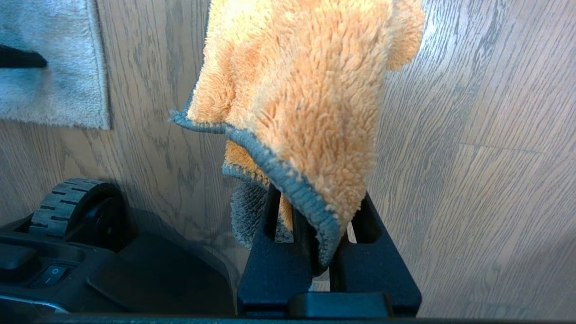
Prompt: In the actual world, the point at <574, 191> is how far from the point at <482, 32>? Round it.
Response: 30 cm

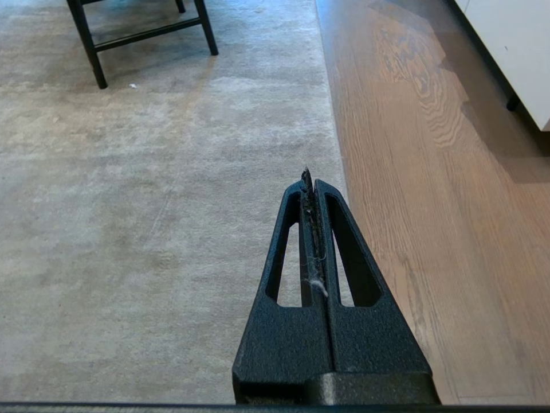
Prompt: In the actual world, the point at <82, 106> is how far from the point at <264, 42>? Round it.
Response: 67 cm

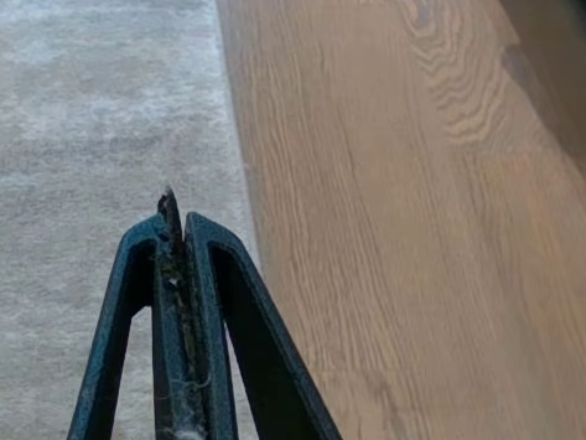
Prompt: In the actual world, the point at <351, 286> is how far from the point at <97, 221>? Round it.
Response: 30 cm

